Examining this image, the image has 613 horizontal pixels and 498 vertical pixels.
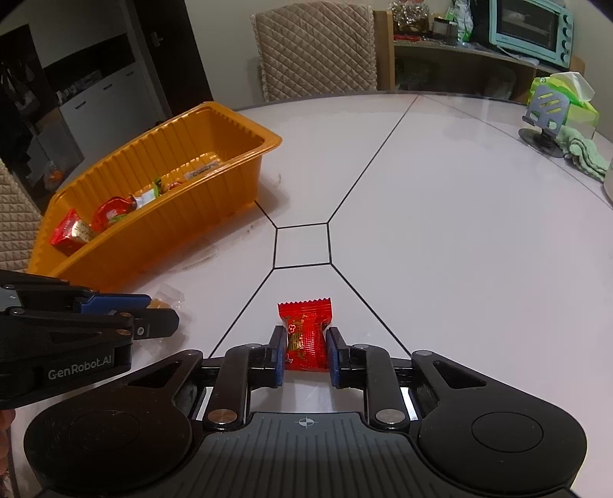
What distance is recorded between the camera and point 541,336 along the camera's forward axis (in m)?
0.152

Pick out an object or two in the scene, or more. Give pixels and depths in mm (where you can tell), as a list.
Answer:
- phone stand (543,114)
- red wrapped candy (306,337): 141 mm
- tissue pack (566,95)
- quilted chair (314,50): 819 mm

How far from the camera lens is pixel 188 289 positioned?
8.85 inches

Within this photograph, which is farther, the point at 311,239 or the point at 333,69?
the point at 333,69

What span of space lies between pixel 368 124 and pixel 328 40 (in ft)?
2.412

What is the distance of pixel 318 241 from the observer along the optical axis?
0.779 ft

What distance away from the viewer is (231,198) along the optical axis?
9.93 inches

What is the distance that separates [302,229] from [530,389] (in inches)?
8.76

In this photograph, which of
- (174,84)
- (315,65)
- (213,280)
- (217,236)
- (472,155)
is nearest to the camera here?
(213,280)

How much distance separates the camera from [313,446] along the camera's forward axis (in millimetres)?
49

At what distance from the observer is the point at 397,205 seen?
0.829 feet

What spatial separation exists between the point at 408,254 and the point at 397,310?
5.1cm

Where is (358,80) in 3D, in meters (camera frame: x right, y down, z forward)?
(0.192, -0.683, 0.893)

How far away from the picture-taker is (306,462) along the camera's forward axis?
44 mm

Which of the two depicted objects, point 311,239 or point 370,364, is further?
point 311,239

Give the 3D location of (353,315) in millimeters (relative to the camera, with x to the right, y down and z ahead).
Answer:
(32, 34, 191)

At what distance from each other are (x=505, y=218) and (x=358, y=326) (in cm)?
18.3

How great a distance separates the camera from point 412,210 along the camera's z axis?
0.808 feet
